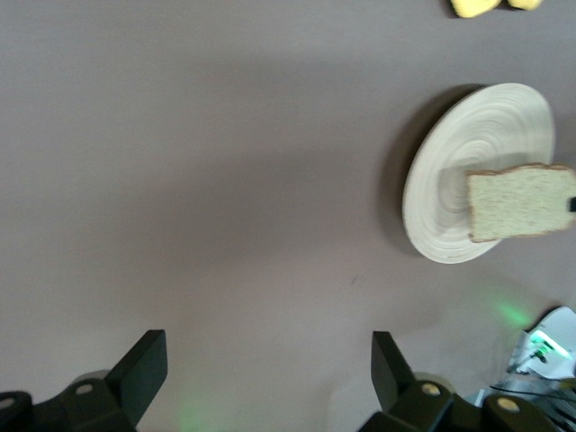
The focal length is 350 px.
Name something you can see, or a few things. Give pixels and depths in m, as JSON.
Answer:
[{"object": "plate", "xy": [449, 162], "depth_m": 0.555}]

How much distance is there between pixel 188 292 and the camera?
489mm

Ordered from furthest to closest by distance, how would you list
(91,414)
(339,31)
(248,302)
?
1. (248,302)
2. (339,31)
3. (91,414)

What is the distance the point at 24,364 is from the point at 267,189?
38.3 centimetres

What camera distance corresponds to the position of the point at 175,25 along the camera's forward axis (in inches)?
13.81

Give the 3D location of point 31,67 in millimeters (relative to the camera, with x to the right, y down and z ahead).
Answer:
(-241, -142, 321)

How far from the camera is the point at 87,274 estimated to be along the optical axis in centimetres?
42.4

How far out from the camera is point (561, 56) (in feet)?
1.869

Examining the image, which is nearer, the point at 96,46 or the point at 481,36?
the point at 96,46

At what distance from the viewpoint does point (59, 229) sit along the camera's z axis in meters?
0.389

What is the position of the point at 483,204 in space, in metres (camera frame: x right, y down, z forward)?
(0.331, -0.026, 0.595)

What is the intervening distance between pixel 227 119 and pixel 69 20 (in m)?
0.171

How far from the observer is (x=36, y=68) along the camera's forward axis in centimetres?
32.4

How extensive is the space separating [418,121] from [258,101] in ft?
0.816

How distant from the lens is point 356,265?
594 millimetres

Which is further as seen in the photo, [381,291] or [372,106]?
[381,291]

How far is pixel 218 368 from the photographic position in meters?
0.570

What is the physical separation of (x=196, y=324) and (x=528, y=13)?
670 mm
